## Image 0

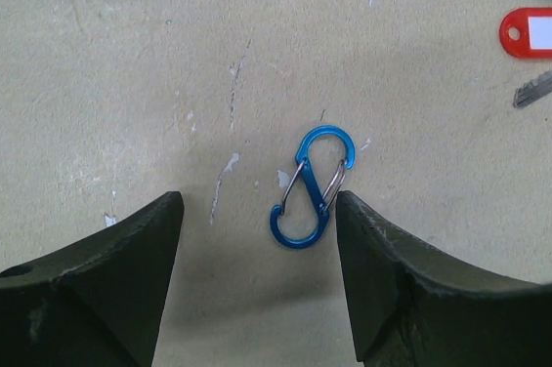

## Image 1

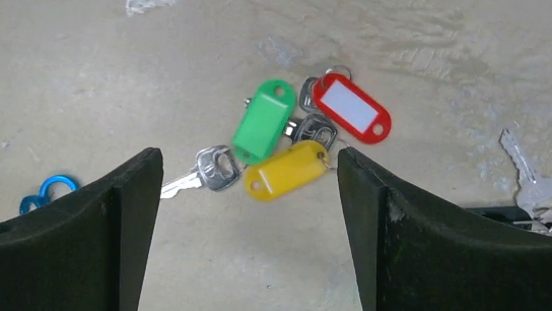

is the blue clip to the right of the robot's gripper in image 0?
Yes.
